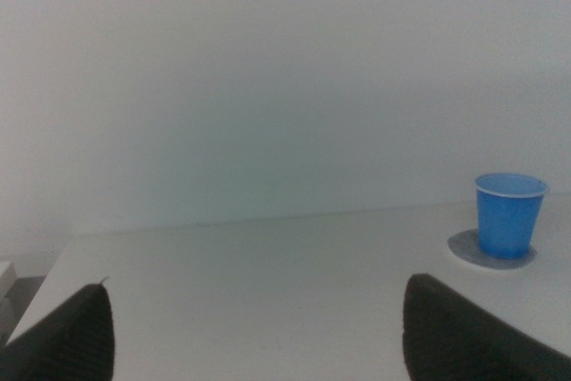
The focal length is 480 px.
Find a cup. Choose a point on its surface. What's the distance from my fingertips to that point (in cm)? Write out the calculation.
Where the fingertips would meet: at (263, 308), depth ≈ 11.9 cm
Cup: at (510, 192), depth ≈ 52.4 cm
Forward = object depth - fingertip depth = 52.4 - 11.9 = 40.5 cm
Right of the fingertips ≈ 28.1 cm
Down from the fingertips ≈ -3.0 cm
Straight-line distance = sqrt(forward^2 + right^2 + down^2) = sqrt(40.5^2 + 28.1^2 + (-3.0)^2) = 49.4 cm
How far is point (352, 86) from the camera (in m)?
0.601
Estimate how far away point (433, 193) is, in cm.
67.1
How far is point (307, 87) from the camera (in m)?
0.597
